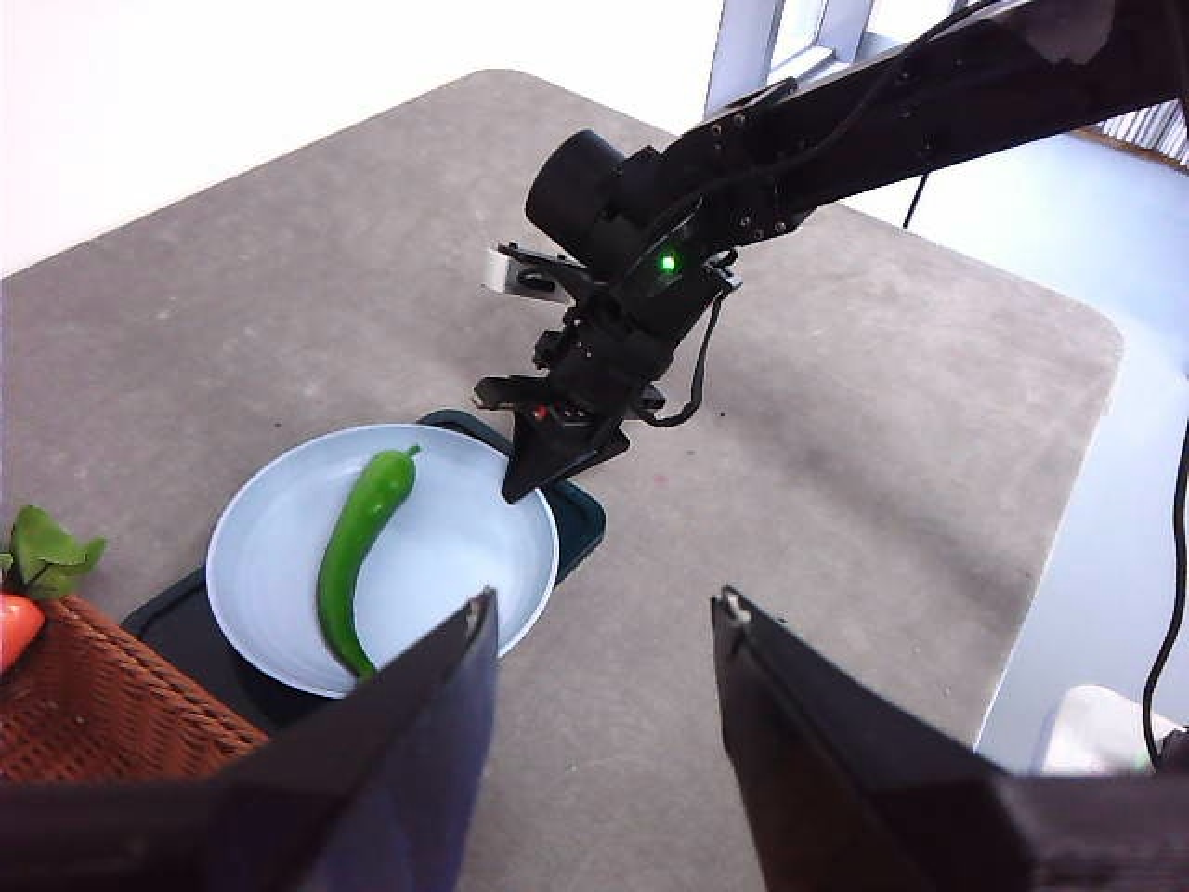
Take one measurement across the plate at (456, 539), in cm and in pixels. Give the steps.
True size: about 20.6 cm
Opposite edges: (208, 597), (548, 510)
Size in pixels = sqrt((548 - 208)^2 + (597 - 510)^2) = 351 px
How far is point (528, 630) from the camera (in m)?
0.510
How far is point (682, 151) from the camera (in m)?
0.403
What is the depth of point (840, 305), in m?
0.783
